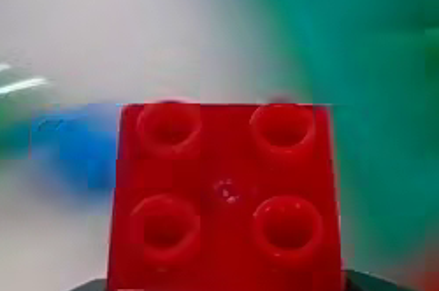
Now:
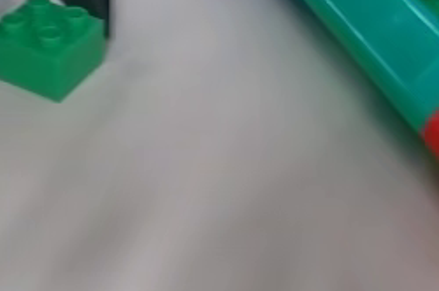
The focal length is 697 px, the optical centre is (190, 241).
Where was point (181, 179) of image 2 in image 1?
out of view
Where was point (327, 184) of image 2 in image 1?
out of view
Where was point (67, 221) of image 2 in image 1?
out of view
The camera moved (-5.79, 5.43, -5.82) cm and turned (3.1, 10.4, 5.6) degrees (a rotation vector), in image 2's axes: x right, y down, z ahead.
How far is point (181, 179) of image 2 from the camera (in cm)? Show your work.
Match in image 1: out of view, so can't triangulate
Estimated depth: about 23.8 cm
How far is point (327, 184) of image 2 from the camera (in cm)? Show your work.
Match in image 1: out of view, so can't triangulate
Estimated depth: about 24.0 cm
